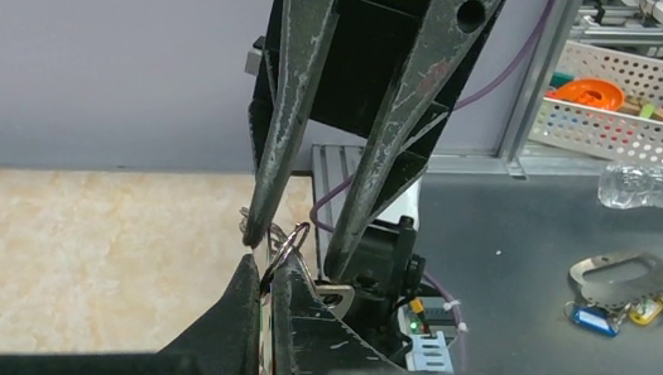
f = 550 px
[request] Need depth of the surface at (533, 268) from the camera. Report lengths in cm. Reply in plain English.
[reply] That's 69.3 cm.
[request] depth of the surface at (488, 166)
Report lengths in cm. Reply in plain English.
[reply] 84.6 cm.
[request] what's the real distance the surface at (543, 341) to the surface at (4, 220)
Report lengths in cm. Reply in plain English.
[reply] Approximately 67.1 cm.
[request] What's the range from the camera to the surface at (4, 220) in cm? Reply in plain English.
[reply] Estimated at 67.1 cm.
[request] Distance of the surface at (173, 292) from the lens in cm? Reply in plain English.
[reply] 61.3 cm from the camera.
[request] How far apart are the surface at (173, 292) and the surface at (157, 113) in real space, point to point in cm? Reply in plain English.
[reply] Approximately 29.4 cm.
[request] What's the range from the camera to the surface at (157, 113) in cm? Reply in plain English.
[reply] Maybe 78.0 cm.
